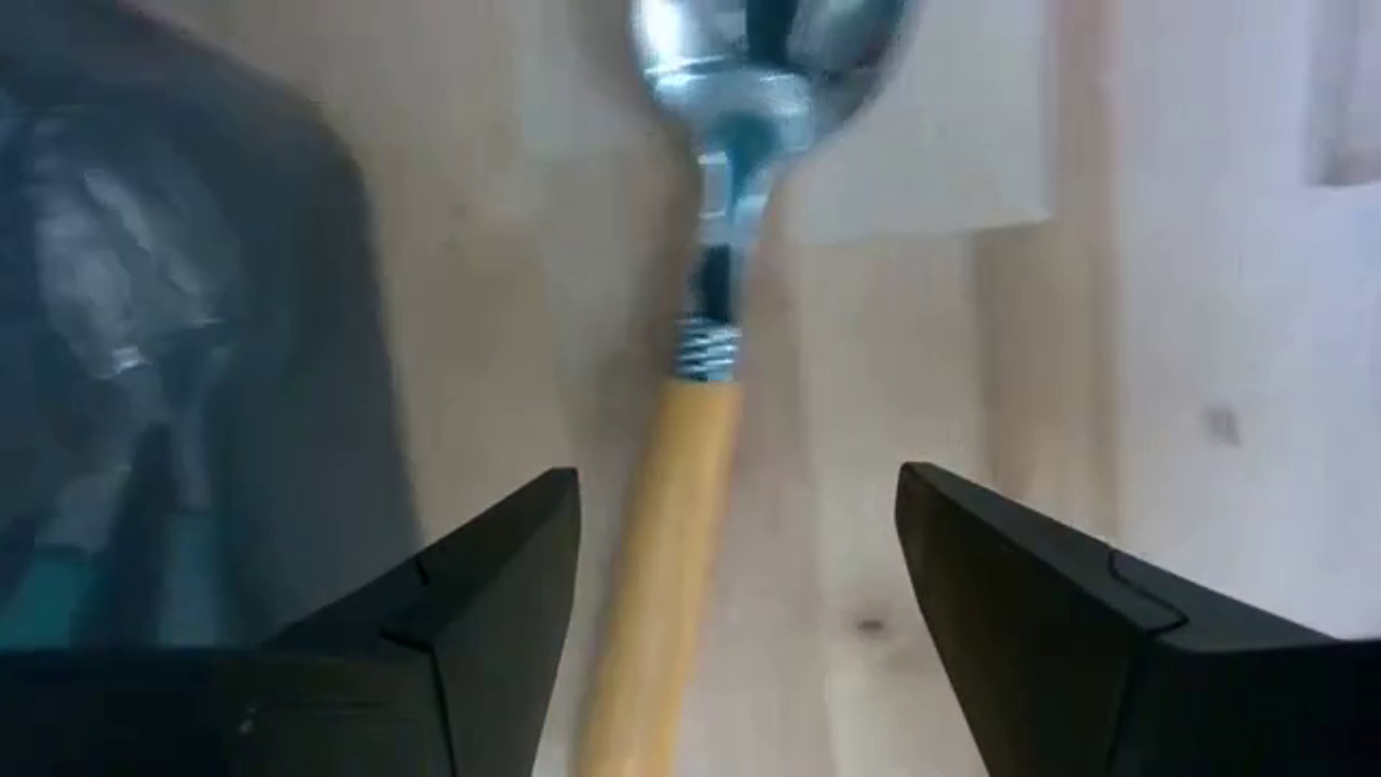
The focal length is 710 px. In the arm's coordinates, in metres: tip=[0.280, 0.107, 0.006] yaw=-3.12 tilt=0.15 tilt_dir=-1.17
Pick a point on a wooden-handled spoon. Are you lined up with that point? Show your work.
Wooden-handled spoon: at (689, 519)
Going straight down, the gripper lands at: (752, 468)
Error right in the picture ≈ -0.010 m
Error up in the picture ≈ -0.005 m
Picture right, in the arm's axes = (cos(yaw), sin(yaw)) = (cos(-3.12), sin(-3.12)) = (-1.000, -0.022)
Picture up, in the arm's axes = (-sin(yaw), cos(yaw)) = (0.022, -1.000)
Move = error right · picture right + error up · picture up = -0.010 · (-1.000, -0.022) + (-0.005) · (0.022, -1.000) = (0.010, 0.005) m
New position = tip + move = (0.280, 0.107) + (0.010, 0.005) = (0.290, 0.112) m
Distance to move = √(0.010² + 0.005²) = 0.011 m
Lined up (within 0.02 m)? 0.011 < 0.02, so yes
